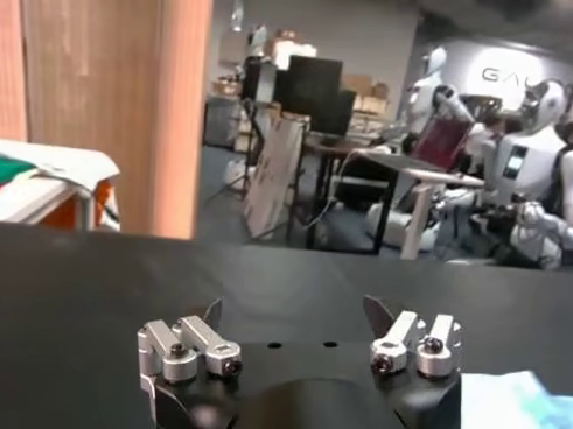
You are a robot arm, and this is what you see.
What depth does the camera see the point at (105, 396) at? (in m) Roughly is fine. Number only.
=> 0.3
how much farther is the point at (411, 126) compared to the point at (95, 147)
(in m) Roughly is fine. Number only.
=> 1.3
How far does the point at (163, 208) lie from the point of view of this shot? (in m) Roughly is fine. Number only.
=> 1.8
Tell me how far into the scene the point at (384, 222) sits, measured from the camera. (in m) Roughly is fine. Number only.
=> 2.6
Measure the straight-line distance from the point at (105, 396) to the point at (11, 90). (in m) Roughly is fine. Number only.
=> 1.7
